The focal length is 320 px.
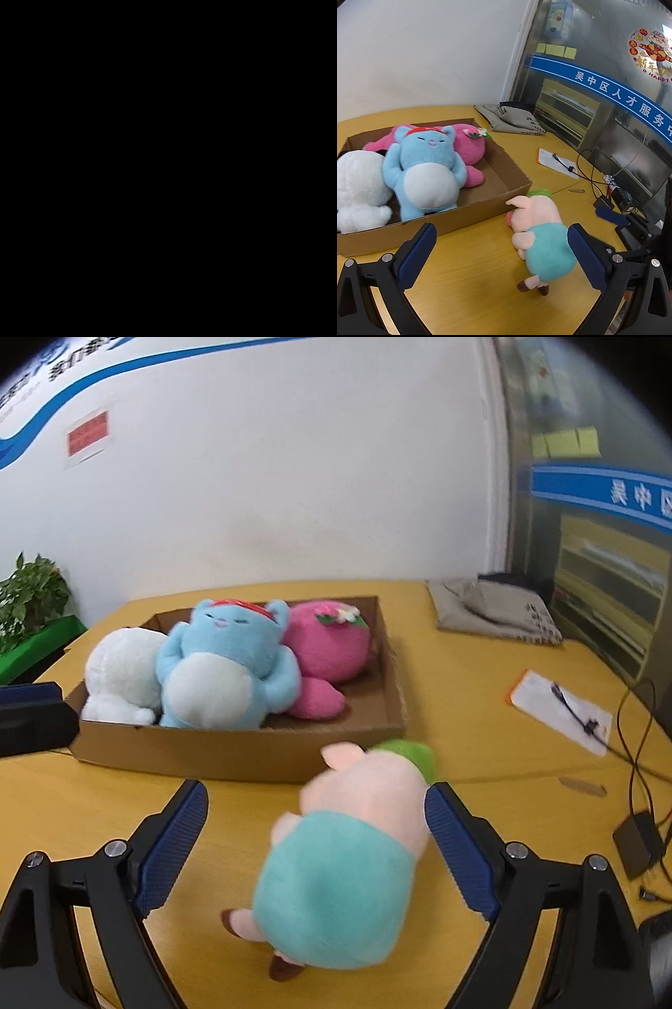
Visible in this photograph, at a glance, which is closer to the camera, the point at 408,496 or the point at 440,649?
the point at 440,649

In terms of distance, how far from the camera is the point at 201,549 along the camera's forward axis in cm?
93.4

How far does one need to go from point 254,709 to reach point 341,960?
25.1 cm

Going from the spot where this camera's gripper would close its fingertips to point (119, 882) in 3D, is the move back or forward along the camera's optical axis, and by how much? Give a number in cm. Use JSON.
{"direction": "back", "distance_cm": 7.6}

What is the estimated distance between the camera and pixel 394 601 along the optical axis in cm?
80.6

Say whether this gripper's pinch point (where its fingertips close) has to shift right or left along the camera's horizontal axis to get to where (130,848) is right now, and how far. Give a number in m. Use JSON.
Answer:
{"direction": "left", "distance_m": 0.047}

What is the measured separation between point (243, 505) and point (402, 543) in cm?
50.2

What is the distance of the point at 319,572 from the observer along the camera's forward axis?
978mm

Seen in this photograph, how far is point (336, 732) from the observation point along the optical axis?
26.7 centimetres

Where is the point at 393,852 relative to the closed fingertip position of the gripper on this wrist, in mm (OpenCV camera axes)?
(42, 60, 38)

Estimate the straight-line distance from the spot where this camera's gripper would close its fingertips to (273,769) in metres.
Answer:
0.18

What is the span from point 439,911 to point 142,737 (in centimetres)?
31.9

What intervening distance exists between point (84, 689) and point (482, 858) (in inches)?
19.90

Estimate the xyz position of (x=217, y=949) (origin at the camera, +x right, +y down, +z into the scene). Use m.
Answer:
(-0.088, 0.212, 0.162)

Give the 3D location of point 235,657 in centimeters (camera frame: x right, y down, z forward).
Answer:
(-10.5, -1.6, 32.4)

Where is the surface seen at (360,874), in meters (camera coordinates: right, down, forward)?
(0.015, 0.108, 0.146)

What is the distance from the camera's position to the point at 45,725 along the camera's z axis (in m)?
0.07

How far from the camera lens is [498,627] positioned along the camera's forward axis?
610mm

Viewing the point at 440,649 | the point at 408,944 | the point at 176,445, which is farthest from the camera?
the point at 176,445

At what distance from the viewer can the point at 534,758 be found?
1.063 feet

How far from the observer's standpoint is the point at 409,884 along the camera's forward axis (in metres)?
0.16

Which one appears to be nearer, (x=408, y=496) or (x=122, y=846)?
(x=122, y=846)

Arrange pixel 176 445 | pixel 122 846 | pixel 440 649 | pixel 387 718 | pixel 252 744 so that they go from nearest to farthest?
pixel 122 846, pixel 252 744, pixel 387 718, pixel 440 649, pixel 176 445

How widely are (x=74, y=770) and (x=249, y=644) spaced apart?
31.2cm

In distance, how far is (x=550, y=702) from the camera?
1.317 feet

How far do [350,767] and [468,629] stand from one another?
1.646 ft

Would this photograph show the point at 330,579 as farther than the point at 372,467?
Yes
